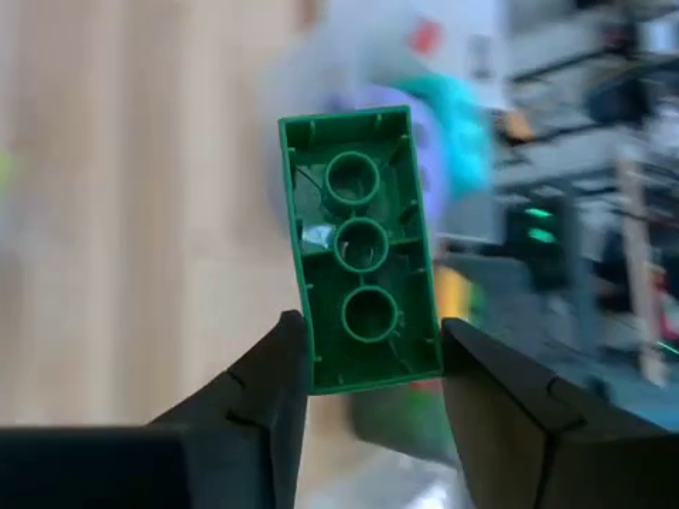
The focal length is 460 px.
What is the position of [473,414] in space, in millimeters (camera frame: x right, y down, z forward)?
(24, 29, 84)

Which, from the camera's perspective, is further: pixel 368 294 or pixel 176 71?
pixel 176 71

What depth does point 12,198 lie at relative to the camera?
18.1cm

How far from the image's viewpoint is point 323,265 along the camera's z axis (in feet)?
0.365

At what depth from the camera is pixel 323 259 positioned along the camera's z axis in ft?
0.363

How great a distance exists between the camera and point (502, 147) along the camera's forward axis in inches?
137.51

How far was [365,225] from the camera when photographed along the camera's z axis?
106 millimetres

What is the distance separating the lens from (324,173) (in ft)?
0.345

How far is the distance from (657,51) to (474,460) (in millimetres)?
3613

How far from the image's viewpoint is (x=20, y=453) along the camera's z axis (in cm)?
3.5

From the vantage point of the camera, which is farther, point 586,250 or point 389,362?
point 586,250

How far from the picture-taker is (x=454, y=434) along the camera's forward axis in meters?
0.093

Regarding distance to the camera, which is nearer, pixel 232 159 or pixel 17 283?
pixel 17 283

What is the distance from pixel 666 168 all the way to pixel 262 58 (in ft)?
11.180

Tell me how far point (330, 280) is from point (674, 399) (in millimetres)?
3675

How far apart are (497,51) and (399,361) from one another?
45.5 cm

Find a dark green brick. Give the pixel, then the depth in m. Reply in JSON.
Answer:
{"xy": [360, 241], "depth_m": 0.113}

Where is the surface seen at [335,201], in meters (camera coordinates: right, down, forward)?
(-0.001, -0.012, 0.105)
